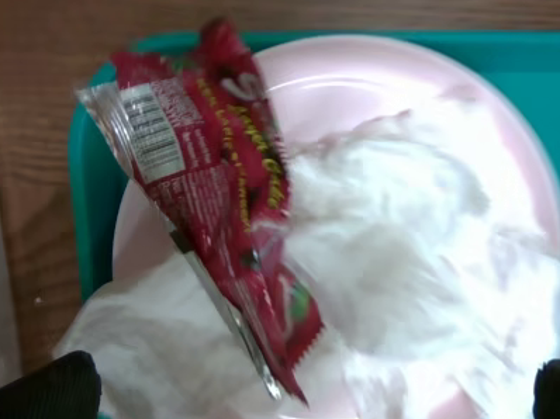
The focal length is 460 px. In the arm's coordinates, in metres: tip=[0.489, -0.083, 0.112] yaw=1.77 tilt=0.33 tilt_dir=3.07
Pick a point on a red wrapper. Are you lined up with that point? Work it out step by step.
Red wrapper: pixel (185, 117)
Going straight down, the gripper lands at: (297, 275)
Offset right in the picture ~ -0.039 m
Offset up in the picture ~ 0.058 m
Picture right, in the arm's axes = (cos(yaw), sin(yaw)) = (cos(1.77), sin(1.77)) = (-0.198, 0.980)
Picture up, in the arm's axes = (-sin(yaw), cos(yaw)) = (-0.980, -0.198)
Move = offset right * picture right + offset up * picture up = -0.039 * (-0.198, 0.980) + 0.058 * (-0.980, -0.198) = (-0.049, -0.050) m
Target = tip + move = (0.489, -0.083) + (-0.049, -0.050) = (0.440, -0.133) m
Distance to move = sqrt((-0.049)**2 + (-0.050)**2) = 0.070 m
Lined up (within 0.02 m)? 0.070 >= 0.02, so no
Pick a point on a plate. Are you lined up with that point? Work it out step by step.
Plate: pixel (344, 80)
Going straight down, the gripper lands at: (297, 275)
Offset right in the picture ~ 0.018 m
Offset up in the picture ~ 0.075 m
Picture right, in the arm's axes = (cos(yaw), sin(yaw)) = (cos(1.77), sin(1.77)) = (-0.198, 0.980)
Picture up, in the arm's axes = (-sin(yaw), cos(yaw)) = (-0.980, -0.198)
Move = offset right * picture right + offset up * picture up = 0.018 * (-0.198, 0.980) + 0.075 * (-0.980, -0.198) = (-0.077, 0.003) m
Target = tip + move = (0.489, -0.083) + (-0.077, 0.003) = (0.412, -0.080) m
Distance to move = sqrt((-0.077)**2 + 0.003**2) = 0.077 m
Lined up (within 0.02 m)? 0.077 >= 0.02, so no
